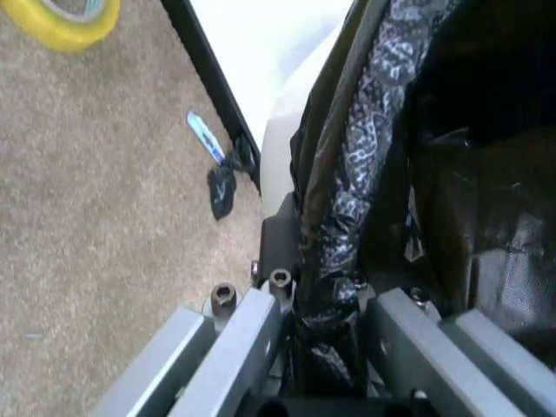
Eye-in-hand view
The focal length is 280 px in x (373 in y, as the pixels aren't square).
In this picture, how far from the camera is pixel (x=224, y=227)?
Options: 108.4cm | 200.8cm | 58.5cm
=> 58.5cm
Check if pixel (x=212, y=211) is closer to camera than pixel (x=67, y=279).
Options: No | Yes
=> No
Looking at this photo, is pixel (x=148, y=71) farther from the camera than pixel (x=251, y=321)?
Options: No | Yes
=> Yes
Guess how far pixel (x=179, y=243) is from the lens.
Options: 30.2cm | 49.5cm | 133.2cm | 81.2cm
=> 49.5cm
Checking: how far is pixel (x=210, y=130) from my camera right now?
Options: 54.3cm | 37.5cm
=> 54.3cm
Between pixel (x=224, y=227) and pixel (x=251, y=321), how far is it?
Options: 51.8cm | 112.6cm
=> 51.8cm
